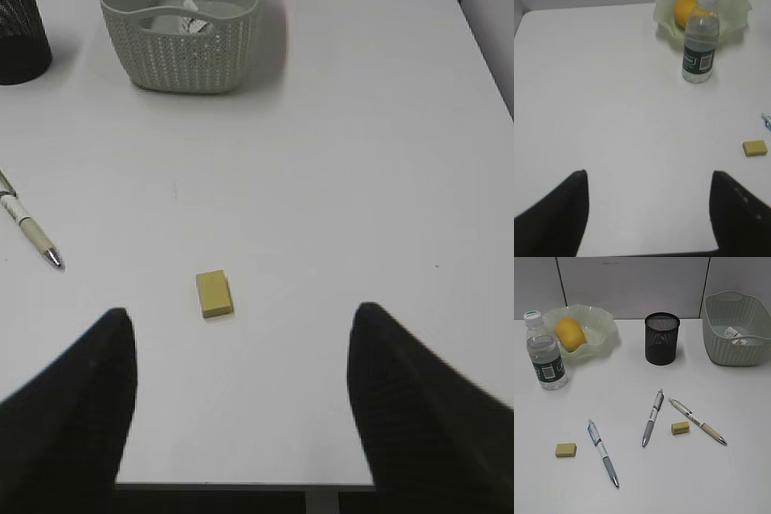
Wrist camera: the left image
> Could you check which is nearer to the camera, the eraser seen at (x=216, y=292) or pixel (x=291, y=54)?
I'd say the eraser seen at (x=216, y=292).
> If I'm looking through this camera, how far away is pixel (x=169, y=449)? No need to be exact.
13 inches from the camera.
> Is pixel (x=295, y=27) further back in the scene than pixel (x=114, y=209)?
yes
